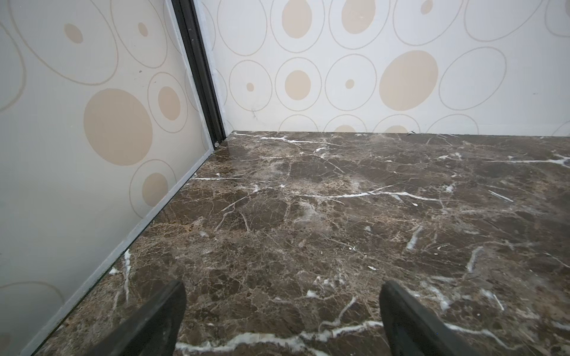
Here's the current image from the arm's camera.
1. Estimate the distance between the camera and the surface at column 288, row 162.
About 38.0 centimeters.
2. How far is the surface at column 167, row 157 from where the picture was taken?
About 39.7 centimeters.
3. How far from the camera would you say the surface at column 64, row 118 is?
About 23.9 centimeters.
4. Report the depth value at the surface at column 308, row 254.
About 22.5 centimeters.
5. From the camera's point of view, which is nearer: the surface at column 346, row 43 or the surface at column 160, row 220?
The surface at column 160, row 220.
6. What is the true 3D distance from the surface at column 64, row 118 to the surface at column 167, row 157?
About 16.4 centimeters.
7. What is the direct line distance between the surface at column 346, row 43 and the surface at column 288, row 162?
About 24.7 centimeters.
8. What distance separates the surface at column 308, row 254 from the surface at column 230, row 153?
About 27.5 centimeters.
